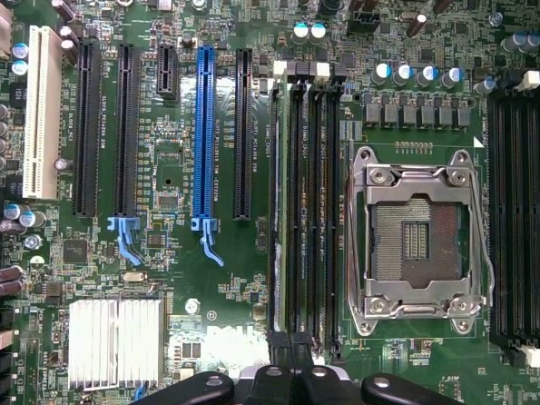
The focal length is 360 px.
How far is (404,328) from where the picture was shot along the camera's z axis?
0.20 meters

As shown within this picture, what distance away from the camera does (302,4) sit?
0.20 meters

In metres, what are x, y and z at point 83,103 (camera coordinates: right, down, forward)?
(-0.098, -0.052, 0.189)

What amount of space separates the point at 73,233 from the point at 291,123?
0.429 feet

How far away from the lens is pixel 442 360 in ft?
0.64

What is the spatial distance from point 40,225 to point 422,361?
0.22m

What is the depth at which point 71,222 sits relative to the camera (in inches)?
7.44

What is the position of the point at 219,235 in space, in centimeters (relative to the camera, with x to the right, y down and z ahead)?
(-2.7, 1.8, 19.3)

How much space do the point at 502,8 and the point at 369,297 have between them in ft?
0.62

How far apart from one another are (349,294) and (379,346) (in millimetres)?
34

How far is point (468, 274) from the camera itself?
0.20 meters

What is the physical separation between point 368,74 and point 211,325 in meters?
0.17

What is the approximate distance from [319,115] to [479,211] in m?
0.10

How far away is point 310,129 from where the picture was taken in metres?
0.20

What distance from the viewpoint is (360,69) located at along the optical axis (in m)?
0.20

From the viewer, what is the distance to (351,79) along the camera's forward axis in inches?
8.00

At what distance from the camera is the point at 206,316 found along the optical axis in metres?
0.19

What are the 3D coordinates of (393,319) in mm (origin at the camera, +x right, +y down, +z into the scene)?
(68, 65, 195)
